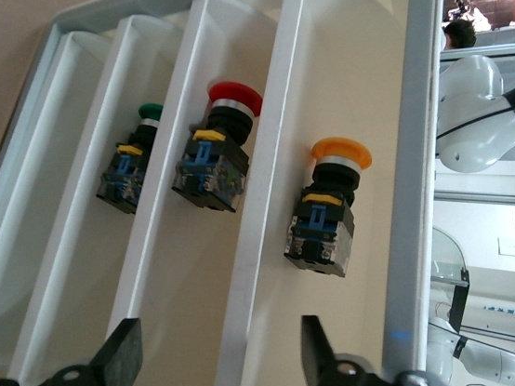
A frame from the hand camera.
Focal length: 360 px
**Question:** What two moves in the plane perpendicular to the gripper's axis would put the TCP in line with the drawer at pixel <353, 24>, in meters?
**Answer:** right 0.076 m, then up 0.160 m

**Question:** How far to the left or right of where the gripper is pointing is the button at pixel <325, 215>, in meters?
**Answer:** right 0.055 m

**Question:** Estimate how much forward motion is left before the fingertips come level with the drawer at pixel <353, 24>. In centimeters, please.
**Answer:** 6.5 cm

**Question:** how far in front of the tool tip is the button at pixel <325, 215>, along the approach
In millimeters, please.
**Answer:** 39 mm

